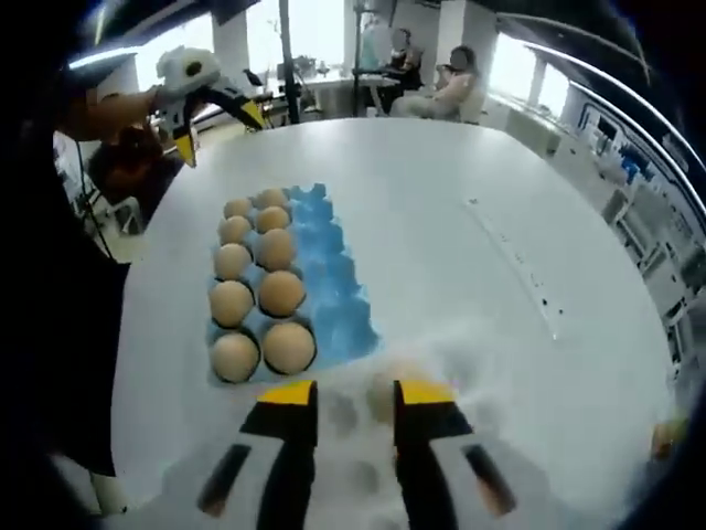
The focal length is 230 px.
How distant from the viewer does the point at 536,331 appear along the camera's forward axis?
0.464 feet

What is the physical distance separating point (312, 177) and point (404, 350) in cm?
18.5

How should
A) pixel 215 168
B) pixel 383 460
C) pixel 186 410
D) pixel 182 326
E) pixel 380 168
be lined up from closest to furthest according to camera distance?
pixel 383 460
pixel 186 410
pixel 182 326
pixel 380 168
pixel 215 168

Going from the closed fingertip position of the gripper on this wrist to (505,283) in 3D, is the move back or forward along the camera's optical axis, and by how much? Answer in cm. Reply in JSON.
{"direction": "forward", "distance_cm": 3.4}

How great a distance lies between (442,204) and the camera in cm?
20.0

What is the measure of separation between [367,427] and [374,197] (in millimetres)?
184

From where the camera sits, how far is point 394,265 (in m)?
0.173

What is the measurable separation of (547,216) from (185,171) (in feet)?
1.640

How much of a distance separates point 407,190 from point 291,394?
19.4 cm

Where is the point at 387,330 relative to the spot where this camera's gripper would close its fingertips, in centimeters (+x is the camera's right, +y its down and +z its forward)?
(1.1, -1.5, 2.3)

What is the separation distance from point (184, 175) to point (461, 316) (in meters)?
0.398

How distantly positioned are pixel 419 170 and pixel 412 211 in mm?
62

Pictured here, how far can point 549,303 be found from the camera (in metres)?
0.150

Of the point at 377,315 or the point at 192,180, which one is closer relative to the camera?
the point at 377,315

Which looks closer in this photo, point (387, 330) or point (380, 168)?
point (387, 330)

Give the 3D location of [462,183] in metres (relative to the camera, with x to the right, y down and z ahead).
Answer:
(0.113, -0.091, 0.213)

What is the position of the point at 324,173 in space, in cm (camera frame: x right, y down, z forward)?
(-3.1, -10.0, 22.4)

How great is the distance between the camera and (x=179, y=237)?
0.666 feet

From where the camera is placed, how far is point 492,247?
177 millimetres

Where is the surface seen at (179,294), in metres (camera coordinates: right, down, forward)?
(-0.165, 0.022, 0.172)

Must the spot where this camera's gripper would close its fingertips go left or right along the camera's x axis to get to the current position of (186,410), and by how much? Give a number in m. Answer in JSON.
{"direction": "left", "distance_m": 0.147}

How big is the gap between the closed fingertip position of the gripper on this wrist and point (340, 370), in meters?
0.022

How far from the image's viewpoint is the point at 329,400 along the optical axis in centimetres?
12.2

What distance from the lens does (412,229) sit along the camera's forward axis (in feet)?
0.617

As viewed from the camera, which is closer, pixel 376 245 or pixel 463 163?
pixel 376 245

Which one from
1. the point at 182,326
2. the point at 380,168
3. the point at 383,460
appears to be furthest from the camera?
the point at 380,168

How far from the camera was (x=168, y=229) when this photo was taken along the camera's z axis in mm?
212
